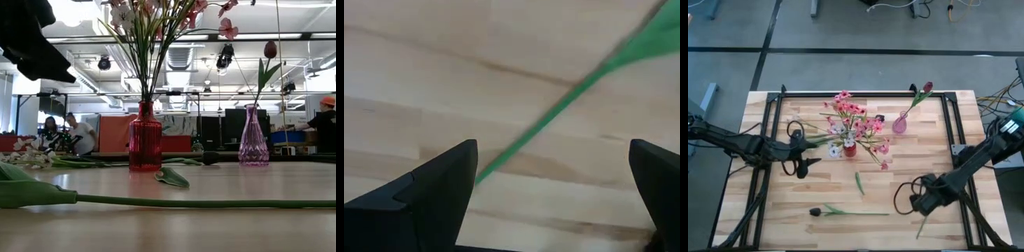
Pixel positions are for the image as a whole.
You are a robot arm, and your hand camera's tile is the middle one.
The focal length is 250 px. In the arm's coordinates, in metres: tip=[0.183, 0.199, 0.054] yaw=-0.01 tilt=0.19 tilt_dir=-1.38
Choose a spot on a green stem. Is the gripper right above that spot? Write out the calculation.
Green stem: at (572, 96)
Spot straight below the gripper: (548, 84)
Gap right in the image ≈ 0.017 m
Gap up in the image ≈ -0.009 m
Image right, in the arm's axes = (cos(yaw), sin(yaw)) = (cos(-0.01), sin(-0.01)) = (1.000, -0.010)
Image up, in the arm's axes = (-sin(yaw), cos(yaw)) = (0.010, 1.000)
Move = gap right * image right + gap up * image up = 0.017 * (1.000, -0.010) + (-0.009) * (0.010, 1.000) = (0.017, -0.009) m
Target = tip + move = (0.183, 0.199) + (0.017, -0.009) = (0.200, 0.190) m
Distance to move = sqrt(0.017^2 + (-0.009)^2) = 0.019 m
Lined up (within 0.02 m)? 0.019 < 0.02, so yes
